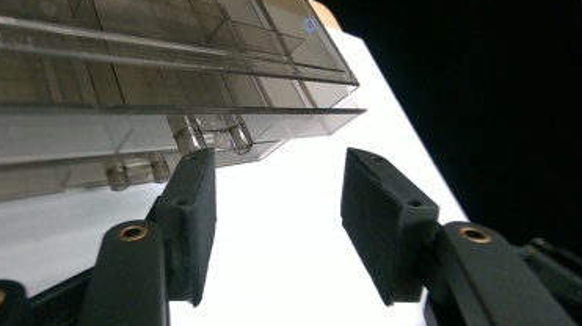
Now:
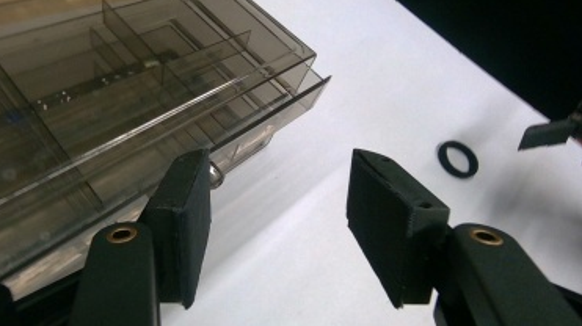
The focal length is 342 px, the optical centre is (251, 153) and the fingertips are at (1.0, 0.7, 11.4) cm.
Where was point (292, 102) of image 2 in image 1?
[313, 113]
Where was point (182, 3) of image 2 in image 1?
out of view
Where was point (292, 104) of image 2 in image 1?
[312, 114]
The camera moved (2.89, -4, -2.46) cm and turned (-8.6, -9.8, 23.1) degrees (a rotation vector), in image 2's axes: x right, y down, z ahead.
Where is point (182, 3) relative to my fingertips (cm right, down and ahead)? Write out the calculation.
In image 1: out of view, so can't triangulate
Estimated depth ≈ 26.8 cm
Right of the camera = (x − centre x) × depth ÷ focal length = (182 − 251) × 26.8 ÷ 342 = -5.4 cm
Down from the camera = (y − centre y) × depth ÷ focal length = (3 − 153) × 26.8 ÷ 342 = -11.8 cm
From the fingertips = (right, down, depth) − fingertips = (-5.4, -11.8, 26.8) − (1.0, 0.7, 11.4) = (-6.4, -12.5, 15.4) cm
Between the fingers? no
